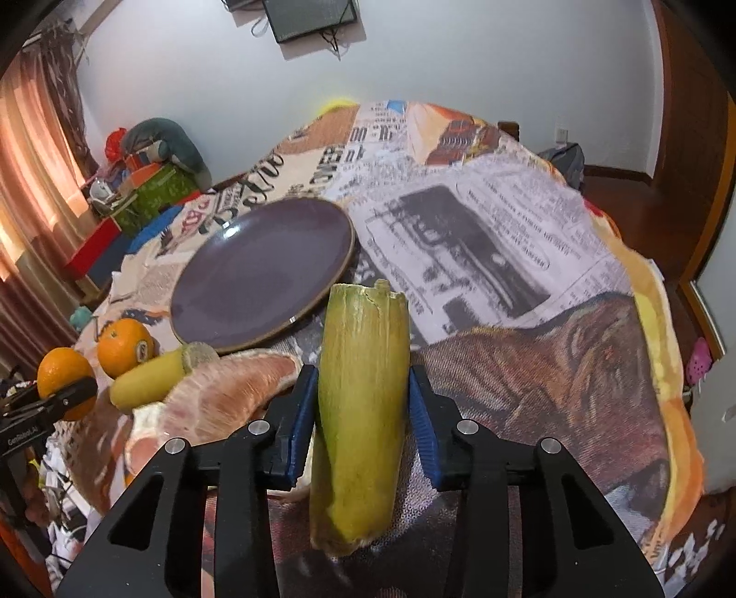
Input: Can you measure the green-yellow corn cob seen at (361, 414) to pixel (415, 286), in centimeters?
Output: 11.2
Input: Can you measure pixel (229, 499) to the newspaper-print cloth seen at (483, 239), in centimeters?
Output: 24.0
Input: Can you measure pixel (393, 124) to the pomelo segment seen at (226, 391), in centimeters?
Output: 57.2
